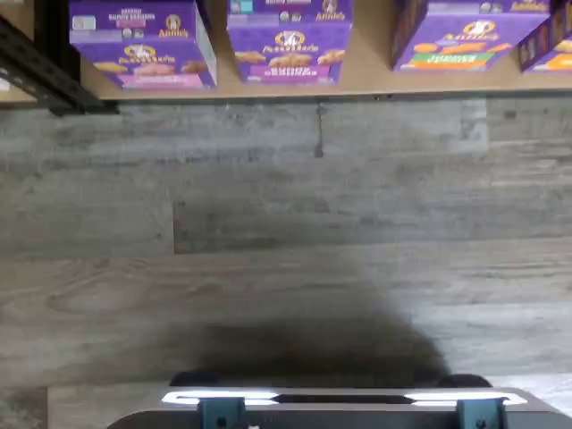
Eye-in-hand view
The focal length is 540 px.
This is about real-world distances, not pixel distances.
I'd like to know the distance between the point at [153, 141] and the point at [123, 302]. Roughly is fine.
26 cm

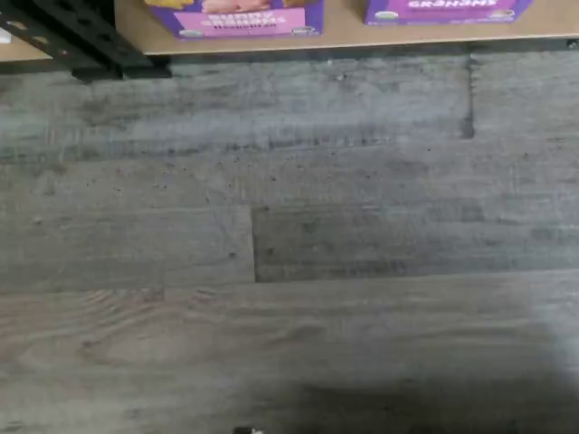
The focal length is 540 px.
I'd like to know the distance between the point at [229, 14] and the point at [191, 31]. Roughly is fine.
6 cm

